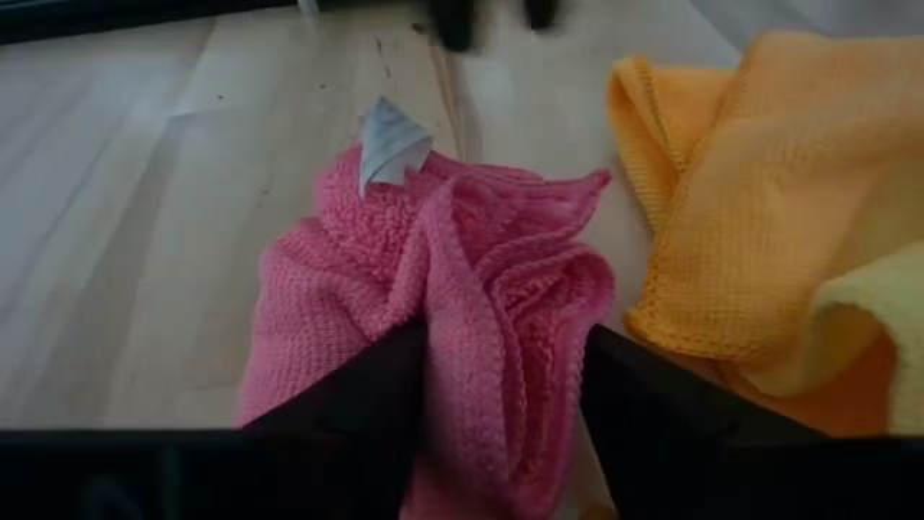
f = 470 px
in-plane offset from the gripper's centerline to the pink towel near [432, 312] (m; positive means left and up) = 0.017, 0.015
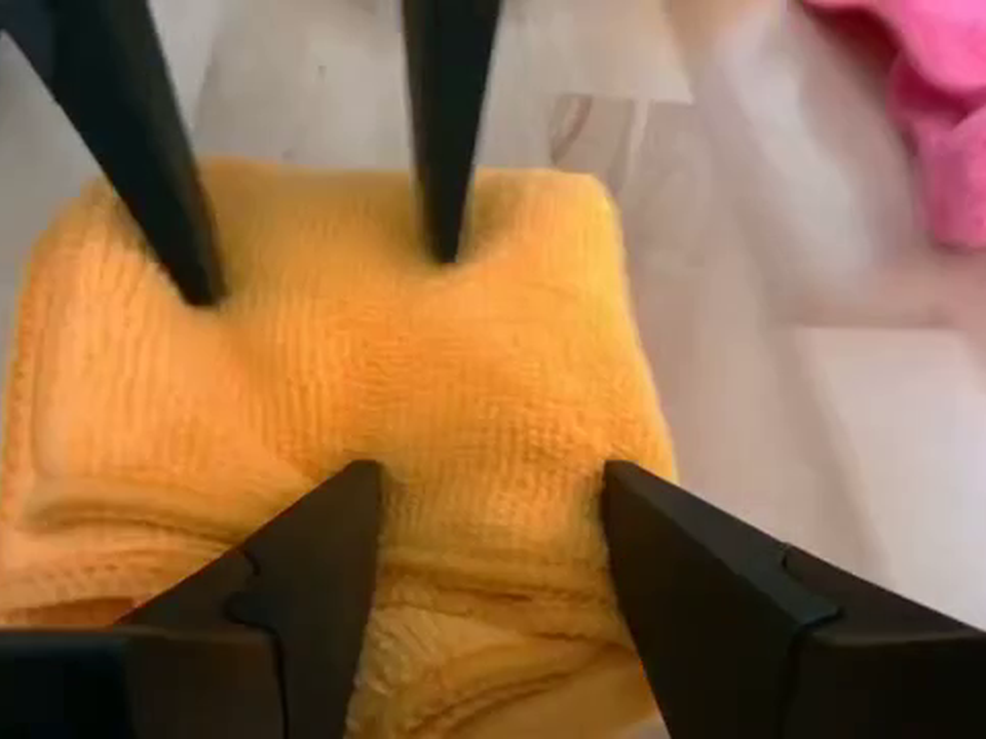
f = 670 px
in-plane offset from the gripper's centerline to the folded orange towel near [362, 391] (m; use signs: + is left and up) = 0.023, 0.014
